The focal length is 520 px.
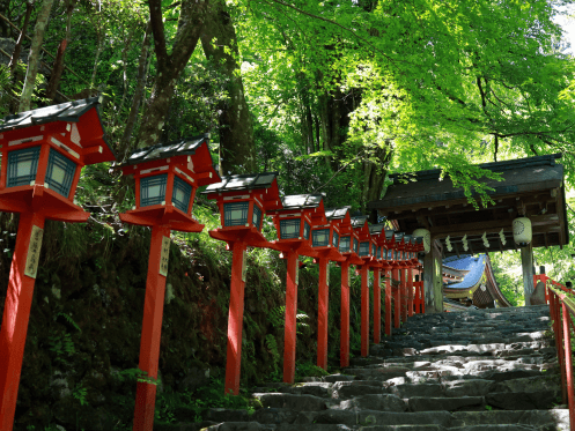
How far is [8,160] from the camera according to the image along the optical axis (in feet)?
12.6

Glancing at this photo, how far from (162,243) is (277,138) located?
7898 mm

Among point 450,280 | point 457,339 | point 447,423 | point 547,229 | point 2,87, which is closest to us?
point 447,423

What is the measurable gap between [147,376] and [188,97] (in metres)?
6.29

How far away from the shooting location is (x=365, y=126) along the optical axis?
13309 mm

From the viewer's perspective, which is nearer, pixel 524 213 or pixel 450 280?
pixel 524 213

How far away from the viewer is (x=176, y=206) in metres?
4.97

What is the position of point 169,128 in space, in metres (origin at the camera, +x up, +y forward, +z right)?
(1.61, 9.73, -2.19)

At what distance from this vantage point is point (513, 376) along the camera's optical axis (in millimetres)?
6400

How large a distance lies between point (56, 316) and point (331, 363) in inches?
241

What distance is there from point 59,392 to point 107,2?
19.2ft

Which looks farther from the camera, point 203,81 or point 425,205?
point 425,205

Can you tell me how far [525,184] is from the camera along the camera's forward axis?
14437 millimetres

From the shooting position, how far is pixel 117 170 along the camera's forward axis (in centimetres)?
681

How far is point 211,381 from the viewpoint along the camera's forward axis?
20.4 ft

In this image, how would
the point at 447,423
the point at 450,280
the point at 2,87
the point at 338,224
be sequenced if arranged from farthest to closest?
the point at 450,280 → the point at 338,224 → the point at 2,87 → the point at 447,423

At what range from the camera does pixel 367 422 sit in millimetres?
5164

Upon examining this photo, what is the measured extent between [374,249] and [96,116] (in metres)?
7.79

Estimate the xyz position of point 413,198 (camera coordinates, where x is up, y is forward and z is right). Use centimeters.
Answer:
(54, 1597, 391)

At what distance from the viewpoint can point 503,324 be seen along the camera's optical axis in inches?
458

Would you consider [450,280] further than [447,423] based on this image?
Yes

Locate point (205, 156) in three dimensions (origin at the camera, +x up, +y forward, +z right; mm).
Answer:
(580, 5134, -805)

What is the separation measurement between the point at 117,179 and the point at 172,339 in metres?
2.13
